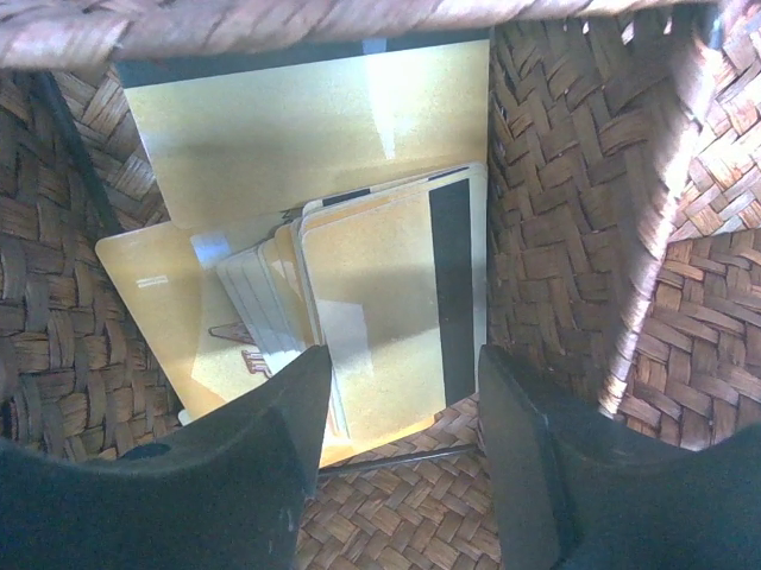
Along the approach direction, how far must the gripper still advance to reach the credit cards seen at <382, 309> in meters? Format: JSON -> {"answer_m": 0.009}
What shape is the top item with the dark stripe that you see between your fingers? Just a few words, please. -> A rectangle with rounded corners
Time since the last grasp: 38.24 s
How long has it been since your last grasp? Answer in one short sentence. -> It has been 38.24 s since my last grasp.
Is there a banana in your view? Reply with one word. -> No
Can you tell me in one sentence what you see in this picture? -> My two dark gripper fingers are reaching towards a pile of plastic-looking cards inside a brown woven basket.
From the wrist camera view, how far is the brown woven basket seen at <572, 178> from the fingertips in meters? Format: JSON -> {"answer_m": 0.074}
